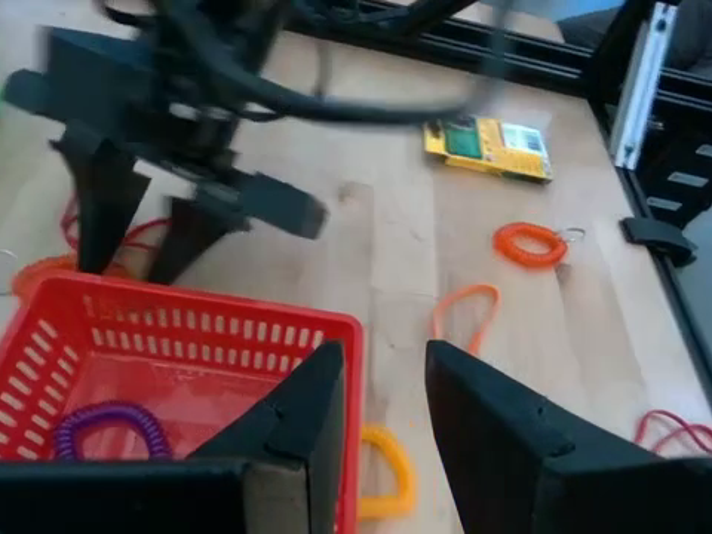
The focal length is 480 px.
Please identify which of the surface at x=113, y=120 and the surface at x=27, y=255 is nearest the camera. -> The surface at x=113, y=120.
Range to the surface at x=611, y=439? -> 6.3 cm.
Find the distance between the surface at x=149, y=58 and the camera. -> 19.5 cm.
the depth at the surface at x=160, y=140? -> 20.8 cm.
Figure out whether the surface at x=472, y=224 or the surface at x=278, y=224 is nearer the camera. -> The surface at x=278, y=224.
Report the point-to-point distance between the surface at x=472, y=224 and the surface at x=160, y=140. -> 24.0 cm.
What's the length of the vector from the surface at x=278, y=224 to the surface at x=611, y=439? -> 19.5 cm.
